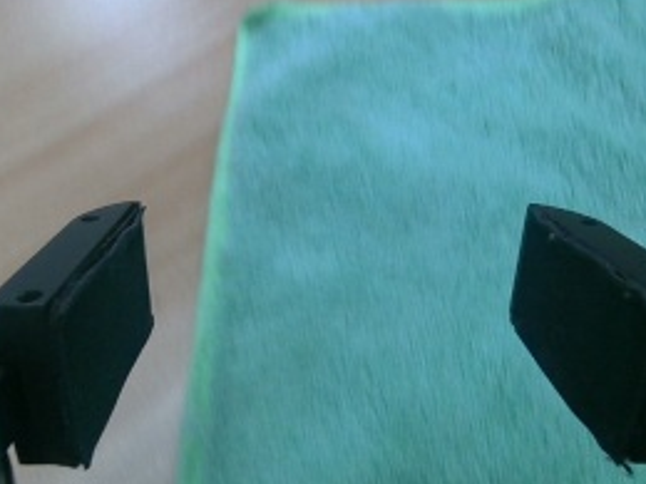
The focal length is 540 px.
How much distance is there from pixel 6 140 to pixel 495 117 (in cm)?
17.5

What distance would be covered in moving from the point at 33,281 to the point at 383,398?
10.6cm

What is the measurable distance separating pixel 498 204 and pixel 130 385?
127 mm

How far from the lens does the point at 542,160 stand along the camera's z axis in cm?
18.7

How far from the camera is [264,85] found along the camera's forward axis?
0.655ft

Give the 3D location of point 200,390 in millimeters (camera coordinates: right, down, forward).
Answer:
(-35, 42, 151)

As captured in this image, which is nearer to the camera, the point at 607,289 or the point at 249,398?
the point at 607,289

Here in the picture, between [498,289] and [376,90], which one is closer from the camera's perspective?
[498,289]

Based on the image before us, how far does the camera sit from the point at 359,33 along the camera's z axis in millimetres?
211

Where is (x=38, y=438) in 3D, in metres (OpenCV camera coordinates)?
(-0.037, 0.025, 0.067)

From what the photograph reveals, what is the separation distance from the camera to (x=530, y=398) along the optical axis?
15.2cm

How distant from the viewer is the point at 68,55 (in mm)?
205

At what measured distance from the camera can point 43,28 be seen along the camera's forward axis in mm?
211

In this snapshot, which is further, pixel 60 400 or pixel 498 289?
pixel 498 289

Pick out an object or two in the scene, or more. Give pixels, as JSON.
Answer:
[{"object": "cloth", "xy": [518, 256]}]

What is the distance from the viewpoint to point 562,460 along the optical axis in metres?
0.145

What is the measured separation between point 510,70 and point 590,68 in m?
0.030

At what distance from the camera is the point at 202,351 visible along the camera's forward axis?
0.156 metres
